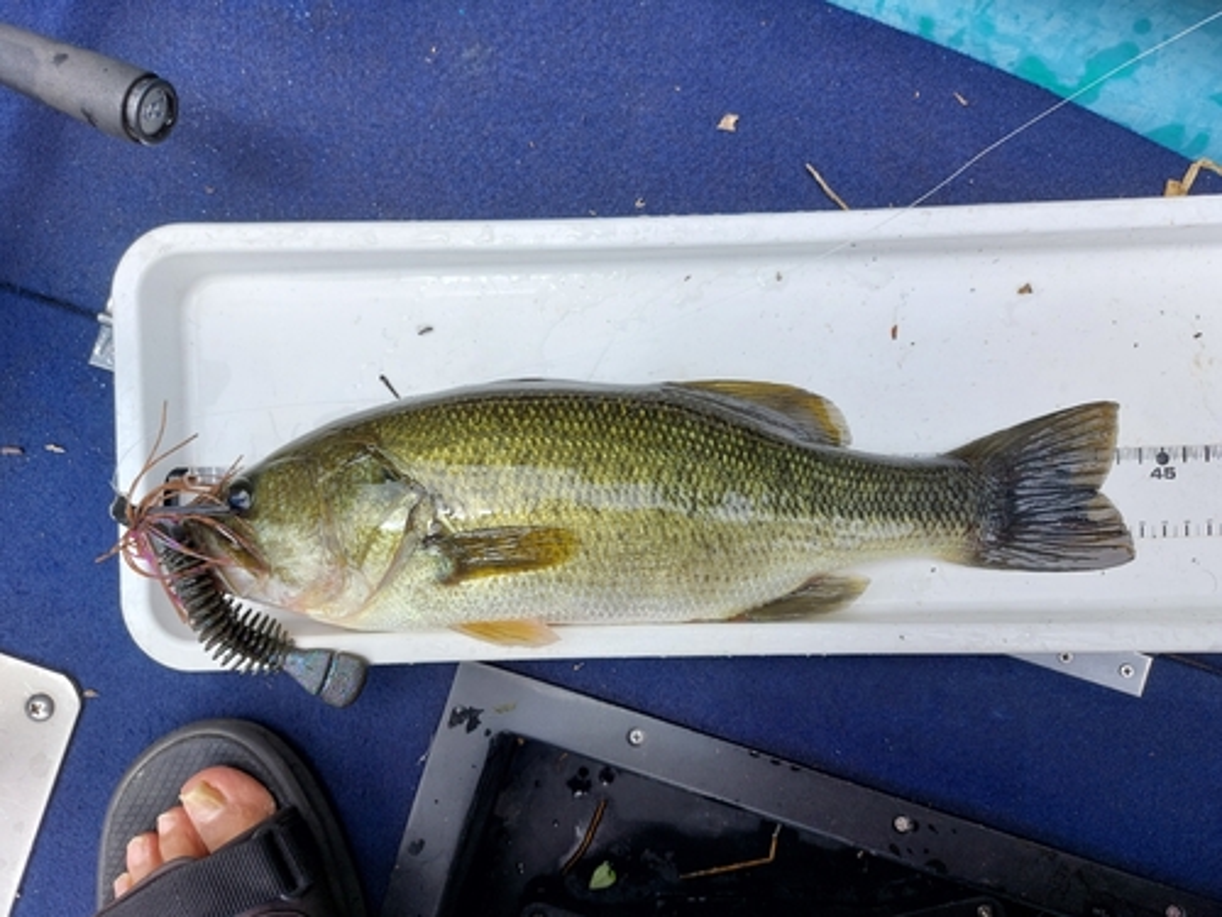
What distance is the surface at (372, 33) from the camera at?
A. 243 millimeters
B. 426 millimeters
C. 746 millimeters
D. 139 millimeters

C

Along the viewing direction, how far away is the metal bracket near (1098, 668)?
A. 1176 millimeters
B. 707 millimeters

B

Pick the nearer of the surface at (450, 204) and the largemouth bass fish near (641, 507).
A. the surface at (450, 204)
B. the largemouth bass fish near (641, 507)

B

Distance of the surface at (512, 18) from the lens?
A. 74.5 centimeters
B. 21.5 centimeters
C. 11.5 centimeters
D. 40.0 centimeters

A

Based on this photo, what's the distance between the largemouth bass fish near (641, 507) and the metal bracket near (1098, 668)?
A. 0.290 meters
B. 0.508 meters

A

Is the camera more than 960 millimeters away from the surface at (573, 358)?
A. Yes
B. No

B

